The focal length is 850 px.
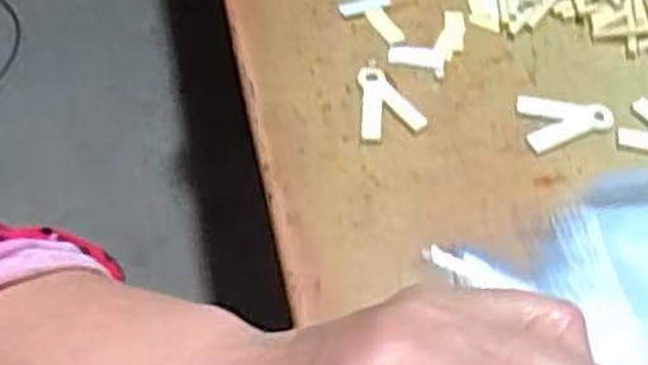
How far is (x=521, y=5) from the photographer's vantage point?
440mm

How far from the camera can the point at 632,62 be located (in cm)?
42.2

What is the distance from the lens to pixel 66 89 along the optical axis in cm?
167.2

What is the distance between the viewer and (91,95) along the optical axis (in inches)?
65.70

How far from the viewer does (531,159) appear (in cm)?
38.6

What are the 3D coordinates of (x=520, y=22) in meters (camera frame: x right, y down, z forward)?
(0.104, -0.085, 0.436)

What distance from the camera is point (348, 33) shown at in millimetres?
436

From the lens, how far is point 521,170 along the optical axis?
0.382 meters

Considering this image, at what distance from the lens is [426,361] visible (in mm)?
187

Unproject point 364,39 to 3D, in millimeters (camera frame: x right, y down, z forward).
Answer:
(21, -74, 432)

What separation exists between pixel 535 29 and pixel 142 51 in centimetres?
134.2

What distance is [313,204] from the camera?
0.369 metres

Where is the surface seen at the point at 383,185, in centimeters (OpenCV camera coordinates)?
(2.7, 0.1, 37.6)
